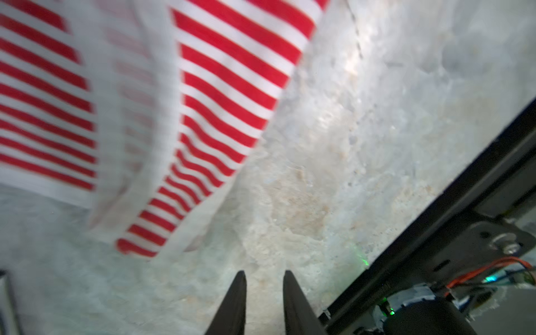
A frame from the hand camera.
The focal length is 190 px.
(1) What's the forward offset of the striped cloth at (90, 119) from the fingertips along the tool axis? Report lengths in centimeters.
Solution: Measured along the approach axis, the fingertips are short of the striped cloth at (90, 119) by 3.5 cm.
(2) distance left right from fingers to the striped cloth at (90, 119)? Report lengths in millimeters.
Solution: Measured sideways from the fingers, the position of the striped cloth at (90, 119) is 86 mm left.
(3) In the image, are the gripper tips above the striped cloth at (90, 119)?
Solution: No.
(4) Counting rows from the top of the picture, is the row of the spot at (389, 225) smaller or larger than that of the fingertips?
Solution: The row number is smaller for the spot at (389, 225).
